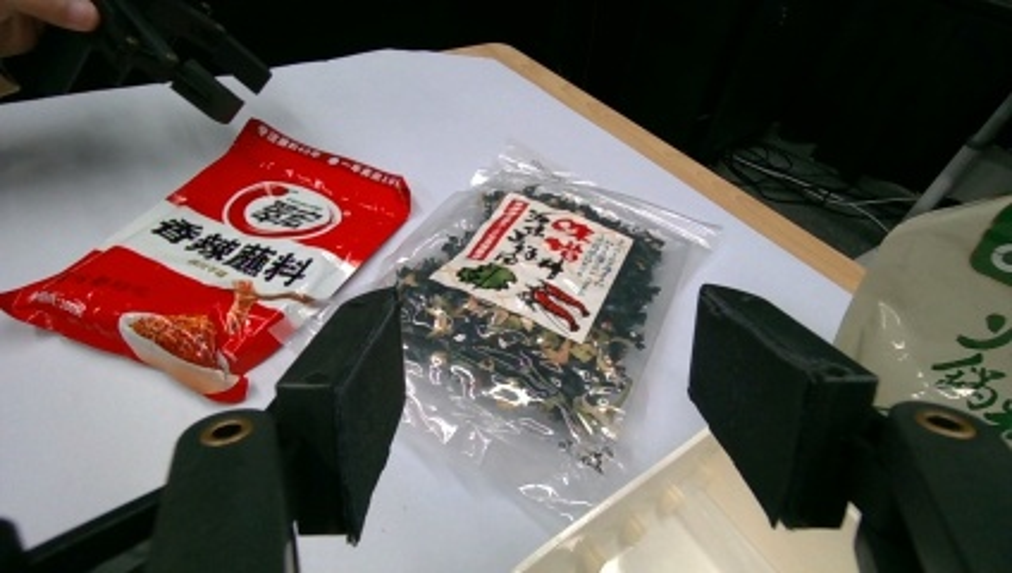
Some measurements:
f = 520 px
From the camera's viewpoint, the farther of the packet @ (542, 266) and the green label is the packet.
